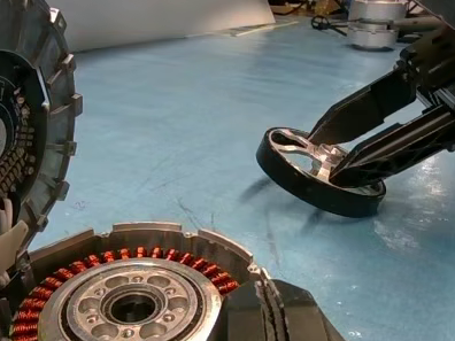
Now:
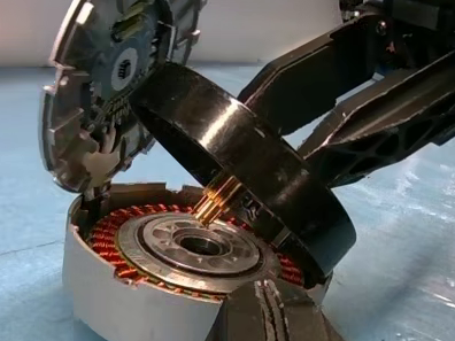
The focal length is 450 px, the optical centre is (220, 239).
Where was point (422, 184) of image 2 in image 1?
hidden
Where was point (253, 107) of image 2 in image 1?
moved
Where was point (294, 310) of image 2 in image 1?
on the gripper
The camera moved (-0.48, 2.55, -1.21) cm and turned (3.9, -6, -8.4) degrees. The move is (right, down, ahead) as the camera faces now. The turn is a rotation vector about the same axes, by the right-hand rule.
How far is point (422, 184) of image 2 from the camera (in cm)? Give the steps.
Same point in image 1: hidden, so can't triangulate
Depth by eye: about 34.5 cm
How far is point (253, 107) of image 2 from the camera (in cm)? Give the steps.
Same point in image 1: it moved, so can't triangulate
Depth by eye: about 15.3 cm
